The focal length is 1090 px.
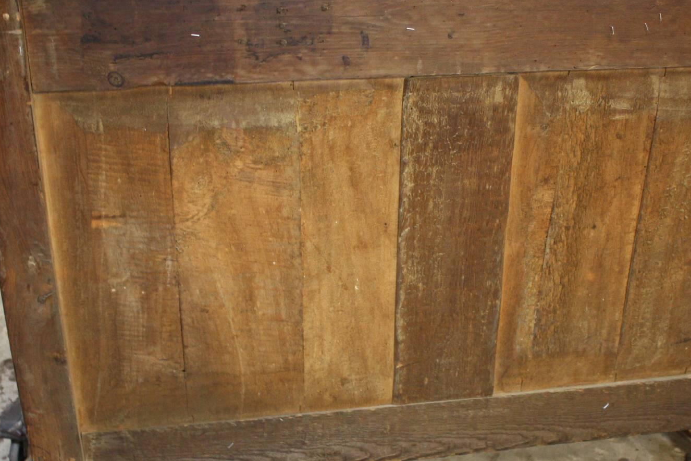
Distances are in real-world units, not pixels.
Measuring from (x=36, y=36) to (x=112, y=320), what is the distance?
1.50 feet

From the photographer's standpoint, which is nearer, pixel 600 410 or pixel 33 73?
pixel 33 73

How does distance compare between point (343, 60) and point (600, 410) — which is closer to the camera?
point (343, 60)

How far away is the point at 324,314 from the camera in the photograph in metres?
1.76

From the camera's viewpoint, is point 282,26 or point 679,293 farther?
point 679,293

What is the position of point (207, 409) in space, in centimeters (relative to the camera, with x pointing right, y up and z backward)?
(-23, -29, -180)

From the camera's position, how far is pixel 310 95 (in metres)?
1.60

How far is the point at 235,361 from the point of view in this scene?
5.79 ft

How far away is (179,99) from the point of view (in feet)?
5.17

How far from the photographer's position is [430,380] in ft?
6.02

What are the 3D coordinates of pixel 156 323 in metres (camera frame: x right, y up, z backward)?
(-0.30, -0.15, -1.72)

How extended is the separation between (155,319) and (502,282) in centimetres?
56

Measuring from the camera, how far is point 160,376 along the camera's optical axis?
1.76 meters

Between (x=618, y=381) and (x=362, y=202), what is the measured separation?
590 millimetres

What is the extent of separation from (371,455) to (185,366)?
366 millimetres

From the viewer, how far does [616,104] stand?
66.0 inches

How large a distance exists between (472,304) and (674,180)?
1.26 feet

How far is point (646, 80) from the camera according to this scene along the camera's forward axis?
1668 millimetres

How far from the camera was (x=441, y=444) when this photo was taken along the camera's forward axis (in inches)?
74.2

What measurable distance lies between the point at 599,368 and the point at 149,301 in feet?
2.56

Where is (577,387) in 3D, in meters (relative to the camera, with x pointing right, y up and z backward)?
(0.41, -0.27, -1.88)
